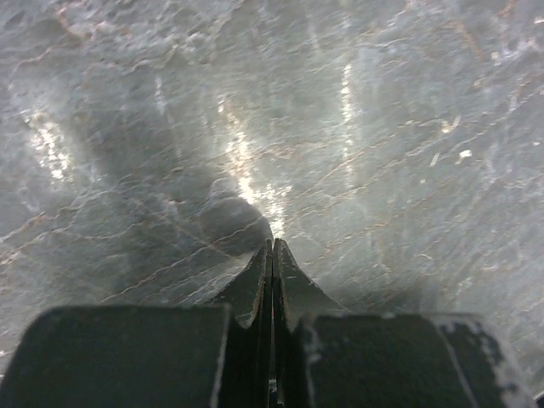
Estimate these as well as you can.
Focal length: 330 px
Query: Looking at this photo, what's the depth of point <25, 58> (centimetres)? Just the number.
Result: 9.6
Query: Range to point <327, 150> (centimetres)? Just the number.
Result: 14.9
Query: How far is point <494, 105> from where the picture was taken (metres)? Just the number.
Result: 0.182
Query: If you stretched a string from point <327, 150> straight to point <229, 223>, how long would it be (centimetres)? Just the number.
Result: 5.4
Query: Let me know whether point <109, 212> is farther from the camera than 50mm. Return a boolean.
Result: True
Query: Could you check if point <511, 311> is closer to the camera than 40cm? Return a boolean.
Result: True
